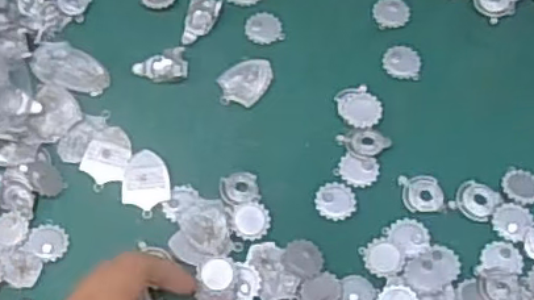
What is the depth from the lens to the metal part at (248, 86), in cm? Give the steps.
Edge pixels: (216, 81), (272, 81)
Real span parallel to the image plane ≈ 3.2 cm
Span in pixels = 272 − 216 = 56 px
Focal length ≈ 790 px
Depth = focal length × real span ÷ span in pixels = 790 × 3.2 ÷ 56 = 45.1 cm
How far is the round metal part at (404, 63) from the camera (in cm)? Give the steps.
Edge pixels: (381, 63), (421, 63)
Real span parallel to the image plane ≈ 2.3 cm
Span in pixels = 421 − 381 = 40 px
Depth = focal length × real span ÷ span in pixels = 790 × 2.3 ÷ 40 = 45.4 cm
